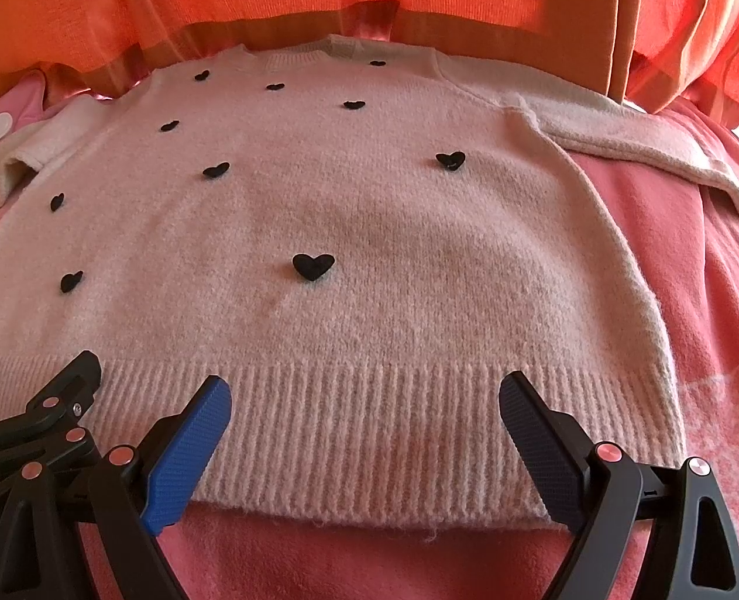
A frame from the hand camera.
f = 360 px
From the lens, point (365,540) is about 9.6 centimeters away.
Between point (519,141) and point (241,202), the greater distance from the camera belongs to point (519,141).
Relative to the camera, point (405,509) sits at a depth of 9.8 centimeters.
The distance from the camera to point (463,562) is 9.1 centimeters.
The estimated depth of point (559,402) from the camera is 11.3 centimeters.
